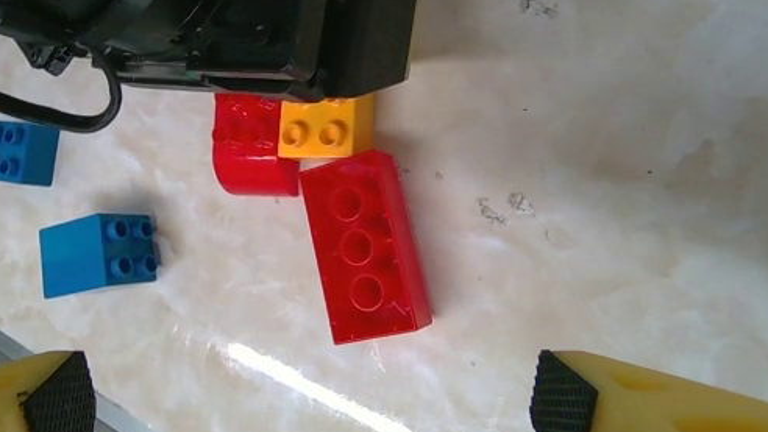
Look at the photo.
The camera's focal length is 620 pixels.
Operator: Estimate the camera's range to the red lego at (353, 198).
A. 0.22 meters
B. 0.13 meters
Robot: A. 0.22 meters
Operator: Would moving the gripper 0.4 meters in its pointing direction leave it still before the blue brick at (97, 251)?
A. Yes
B. No
Robot: B. No
Operator: left shift needed to align gripper with the blue brick at (97, 251)?
A. Yes
B. No
Robot: A. Yes
